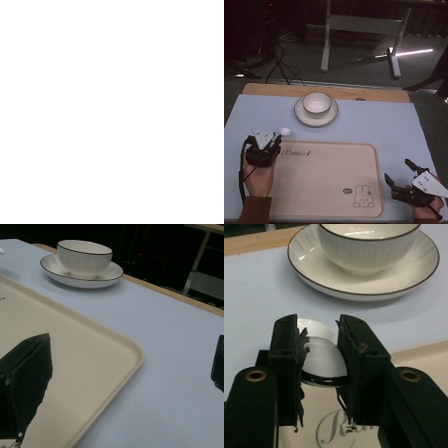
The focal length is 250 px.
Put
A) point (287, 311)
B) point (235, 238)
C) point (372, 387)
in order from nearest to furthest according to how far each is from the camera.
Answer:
point (372, 387) < point (287, 311) < point (235, 238)

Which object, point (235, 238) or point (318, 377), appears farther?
point (235, 238)

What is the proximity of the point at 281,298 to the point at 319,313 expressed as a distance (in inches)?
2.06

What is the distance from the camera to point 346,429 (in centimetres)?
19.8

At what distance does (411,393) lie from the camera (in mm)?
69

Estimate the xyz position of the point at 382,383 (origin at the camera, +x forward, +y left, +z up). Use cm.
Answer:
(8.2, -1.4, -1.5)

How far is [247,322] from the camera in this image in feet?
0.879

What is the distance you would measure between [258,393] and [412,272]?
0.294m

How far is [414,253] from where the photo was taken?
33.7 cm

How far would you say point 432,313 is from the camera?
29.3 centimetres

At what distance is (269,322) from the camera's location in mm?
270

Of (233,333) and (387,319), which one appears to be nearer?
(233,333)

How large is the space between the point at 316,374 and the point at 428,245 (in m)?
0.295

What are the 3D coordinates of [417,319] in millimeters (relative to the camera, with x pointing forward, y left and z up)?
(286, -85, 18)

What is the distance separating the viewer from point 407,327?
0.278 metres

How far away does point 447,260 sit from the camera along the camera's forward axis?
0.363 meters

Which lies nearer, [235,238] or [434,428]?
[434,428]

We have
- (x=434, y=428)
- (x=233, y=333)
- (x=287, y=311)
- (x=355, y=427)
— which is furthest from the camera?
(x=287, y=311)

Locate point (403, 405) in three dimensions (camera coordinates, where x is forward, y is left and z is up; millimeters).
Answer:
(67, -16, -17)

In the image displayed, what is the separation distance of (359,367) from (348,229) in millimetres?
289

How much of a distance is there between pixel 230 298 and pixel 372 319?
0.553 feet

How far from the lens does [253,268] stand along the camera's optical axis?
1.095 feet

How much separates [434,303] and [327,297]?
0.395 ft
